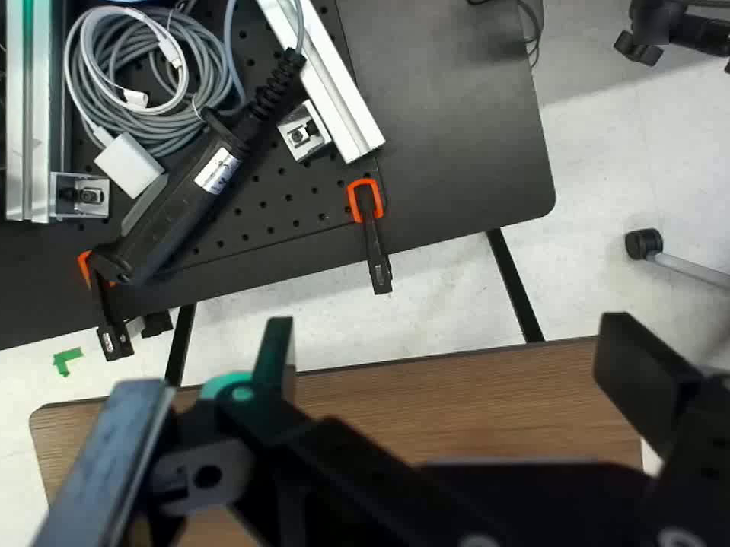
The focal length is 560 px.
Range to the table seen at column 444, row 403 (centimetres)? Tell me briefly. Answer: I'd say 57.5cm.
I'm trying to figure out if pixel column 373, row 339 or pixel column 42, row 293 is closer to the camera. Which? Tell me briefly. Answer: The nearer one is pixel column 42, row 293.
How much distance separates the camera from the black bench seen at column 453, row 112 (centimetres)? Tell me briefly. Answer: Roughly 52.8cm.
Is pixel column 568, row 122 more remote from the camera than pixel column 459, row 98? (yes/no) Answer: yes
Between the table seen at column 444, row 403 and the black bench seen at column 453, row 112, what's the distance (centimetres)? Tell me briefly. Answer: About 28.9cm apart.
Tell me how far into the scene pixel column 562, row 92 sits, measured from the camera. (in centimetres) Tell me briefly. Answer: It's about 118.5cm away.
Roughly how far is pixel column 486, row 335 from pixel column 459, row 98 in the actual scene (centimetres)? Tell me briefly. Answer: Looks like 83.5cm.
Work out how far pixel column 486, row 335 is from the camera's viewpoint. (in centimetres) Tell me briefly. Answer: Its depth is about 127.9cm.
